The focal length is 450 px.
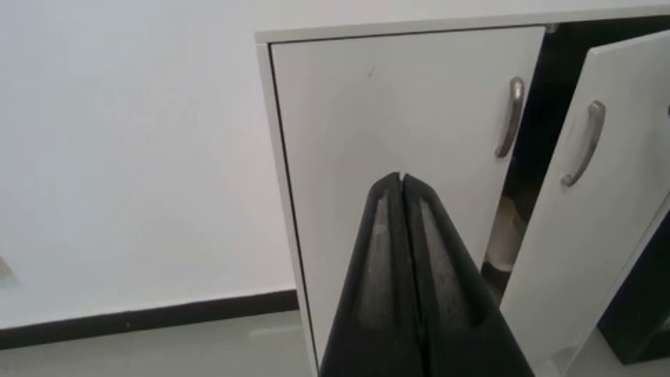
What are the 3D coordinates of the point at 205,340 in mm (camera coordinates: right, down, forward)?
(-293, 345, 1028)

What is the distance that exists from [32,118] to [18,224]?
233 millimetres

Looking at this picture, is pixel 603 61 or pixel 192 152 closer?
pixel 603 61

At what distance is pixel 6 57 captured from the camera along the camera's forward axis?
0.658 meters

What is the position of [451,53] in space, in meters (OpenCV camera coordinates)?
(0.104, -0.120, 0.403)

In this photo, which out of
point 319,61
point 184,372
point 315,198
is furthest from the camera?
point 184,372

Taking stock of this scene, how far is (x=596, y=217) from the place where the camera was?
1.930ft

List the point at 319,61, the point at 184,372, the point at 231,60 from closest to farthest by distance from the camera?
the point at 319,61 → the point at 231,60 → the point at 184,372

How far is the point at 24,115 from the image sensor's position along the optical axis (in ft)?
2.331

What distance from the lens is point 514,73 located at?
0.427 m

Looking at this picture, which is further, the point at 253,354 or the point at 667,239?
the point at 253,354

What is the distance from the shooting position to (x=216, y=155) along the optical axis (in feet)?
2.599

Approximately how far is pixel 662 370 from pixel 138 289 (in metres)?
1.168

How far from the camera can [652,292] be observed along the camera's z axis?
83.4 centimetres

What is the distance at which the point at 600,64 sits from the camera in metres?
0.435

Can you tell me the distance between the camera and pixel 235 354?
1005 mm

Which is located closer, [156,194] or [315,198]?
[315,198]

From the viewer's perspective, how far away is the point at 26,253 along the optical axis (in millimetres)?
879

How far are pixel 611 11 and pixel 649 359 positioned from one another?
0.896 metres

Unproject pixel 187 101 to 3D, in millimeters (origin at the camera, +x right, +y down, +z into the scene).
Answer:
(-228, -134, 725)

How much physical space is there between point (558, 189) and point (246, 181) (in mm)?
525

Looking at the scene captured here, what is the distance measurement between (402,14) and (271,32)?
0.363 feet
